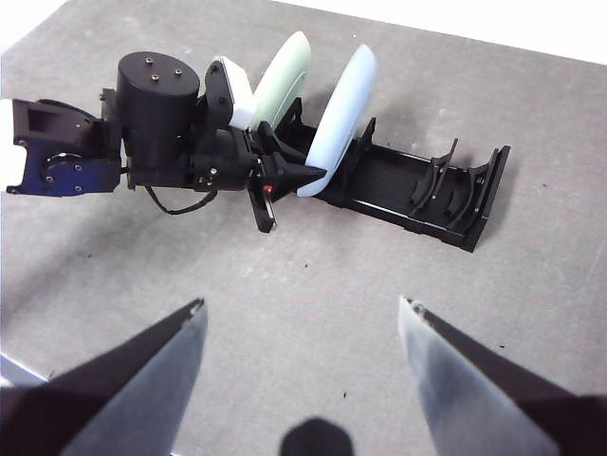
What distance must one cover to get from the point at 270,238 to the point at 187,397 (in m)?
0.473

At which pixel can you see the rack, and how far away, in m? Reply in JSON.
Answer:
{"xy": [417, 195], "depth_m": 0.583}

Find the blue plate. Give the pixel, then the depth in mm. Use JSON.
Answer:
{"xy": [337, 114], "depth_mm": 446}

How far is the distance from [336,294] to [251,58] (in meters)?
0.486

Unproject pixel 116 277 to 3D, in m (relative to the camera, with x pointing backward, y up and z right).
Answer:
(-0.569, -0.068, -0.258)

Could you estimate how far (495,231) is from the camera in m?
0.561

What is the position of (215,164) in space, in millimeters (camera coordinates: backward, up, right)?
(-400, 58, -89)

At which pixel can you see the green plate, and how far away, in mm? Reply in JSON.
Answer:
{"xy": [283, 80], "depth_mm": 503}

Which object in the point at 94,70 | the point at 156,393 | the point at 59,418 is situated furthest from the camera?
the point at 94,70

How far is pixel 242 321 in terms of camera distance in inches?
20.66

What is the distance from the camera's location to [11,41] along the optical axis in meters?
0.863

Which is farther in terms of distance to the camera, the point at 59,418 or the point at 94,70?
the point at 94,70

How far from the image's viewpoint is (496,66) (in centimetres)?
71.9

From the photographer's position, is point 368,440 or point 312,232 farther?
point 312,232

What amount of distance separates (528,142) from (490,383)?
635 millimetres

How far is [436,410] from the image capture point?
107mm

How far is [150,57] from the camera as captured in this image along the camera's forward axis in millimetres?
356

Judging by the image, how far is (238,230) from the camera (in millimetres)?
593

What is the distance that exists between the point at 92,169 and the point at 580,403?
393 millimetres

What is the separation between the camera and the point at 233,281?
553mm
